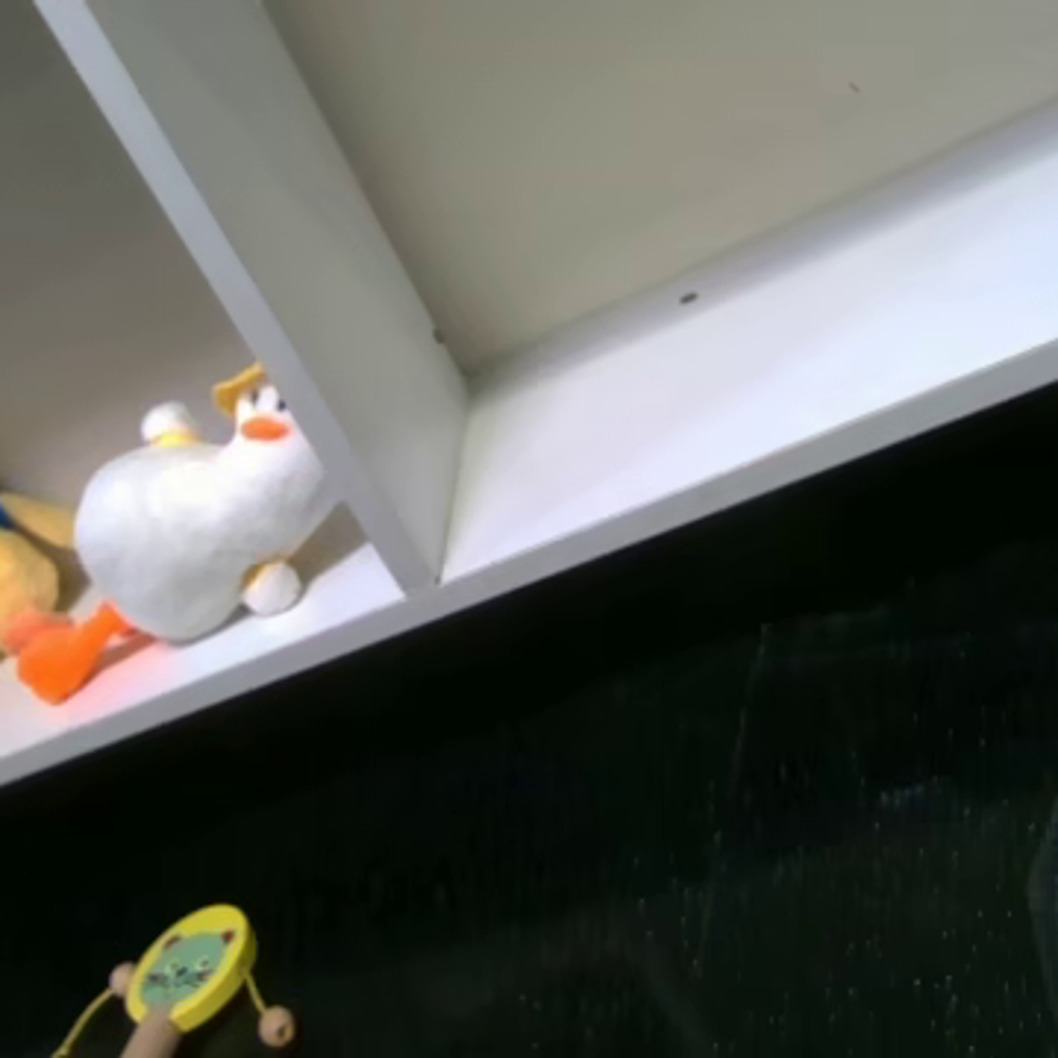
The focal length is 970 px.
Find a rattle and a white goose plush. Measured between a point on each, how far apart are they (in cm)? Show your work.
Rattle: at (192, 971), depth ≈ 35.2 cm
White goose plush: at (198, 512), depth ≈ 35.2 cm
Difference in the image plane ≈ 16.8 cm
Depth difference = 35.2 - 35.2 = 0.0 cm
Total distance = sqrt(difference in the image plane^2 + depth difference^2) = sqrt(16.8^2 + 0.0^2) = 16.8 cm
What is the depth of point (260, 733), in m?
0.485
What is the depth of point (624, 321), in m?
0.450
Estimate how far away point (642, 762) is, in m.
0.339
